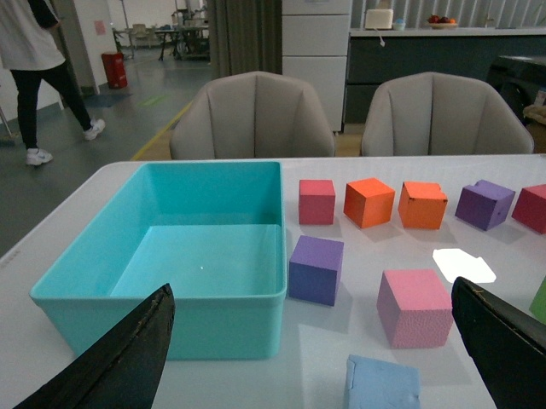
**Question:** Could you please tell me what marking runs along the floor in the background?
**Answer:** A yellow line runs along the grey floor.

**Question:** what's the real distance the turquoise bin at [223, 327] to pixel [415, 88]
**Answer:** From the turquoise bin at [223, 327] to pixel [415, 88] it is 969 millimeters.

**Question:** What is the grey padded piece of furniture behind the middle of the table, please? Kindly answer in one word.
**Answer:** Chair

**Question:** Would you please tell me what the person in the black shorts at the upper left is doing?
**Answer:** The person at the upper left appears to be walking, but they are wearing long black trousers rather than shorts.

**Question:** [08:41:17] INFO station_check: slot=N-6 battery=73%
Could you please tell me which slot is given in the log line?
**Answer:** The slot given in the log line is N-6.

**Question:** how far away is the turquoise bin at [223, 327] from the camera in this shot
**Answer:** The turquoise bin at [223, 327] has a depth from the camera of 324 millimeters.

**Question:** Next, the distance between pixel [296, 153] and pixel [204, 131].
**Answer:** The real-world distance between pixel [296, 153] and pixel [204, 131] is approximately 282 millimeters.

